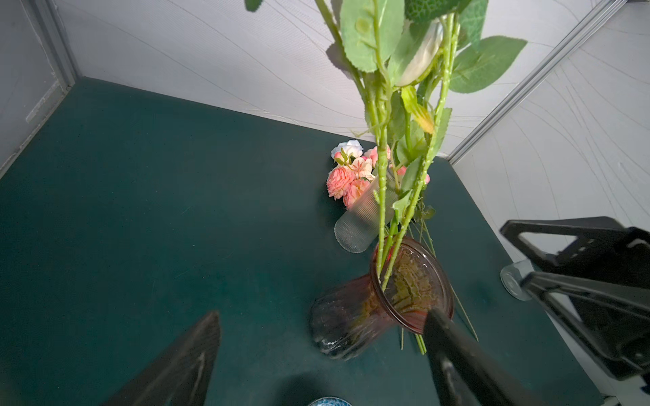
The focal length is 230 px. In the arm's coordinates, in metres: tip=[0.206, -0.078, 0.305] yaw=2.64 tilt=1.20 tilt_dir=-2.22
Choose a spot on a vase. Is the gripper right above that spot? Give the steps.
Vase: pixel (357, 310)
Where the gripper would land: (243, 379)
Error right in the image ≈ 0.108 m
Error up in the image ≈ 0.057 m
Image right, in the arm's axes = (cos(yaw), sin(yaw)) = (cos(2.64), sin(2.64)) = (-0.877, 0.481)
Image up, in the arm's axes = (-sin(yaw), cos(yaw)) = (-0.481, -0.877)
Move = error right · image right + error up · image up = 0.108 · (-0.877, 0.481) + 0.057 · (-0.481, -0.877) = (-0.122, 0.002) m
New position = tip + move = (0.206, -0.078) + (-0.122, 0.002) = (0.084, -0.076) m
Distance to move = √((-0.122)² + 0.002²) = 0.122 m
Lined up (within 0.02 m)? 0.122 ≥ 0.02, so no
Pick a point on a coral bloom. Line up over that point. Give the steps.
Coral bloom: pixel (339, 178)
Where the gripper would land: (243, 379)
Error right in the image ≈ 0.131 m
Error up in the image ≈ 0.337 m
Image right, in the arm's axes = (cos(yaw), sin(yaw)) = (cos(2.64), sin(2.64)) = (-0.877, 0.481)
Image up, in the arm's axes = (-sin(yaw), cos(yaw)) = (-0.481, -0.877)
Move = error right · image right + error up · image up = 0.131 · (-0.877, 0.481) + 0.337 · (-0.481, -0.877) = (-0.277, -0.233) m
New position = tip + move = (0.206, -0.078) + (-0.277, -0.233) = (-0.071, -0.311) m
Distance to move = √((-0.277)² + (-0.233)²) = 0.362 m
Lined up before the move (within 0.02 m)? 0.362 ≥ 0.02, so no
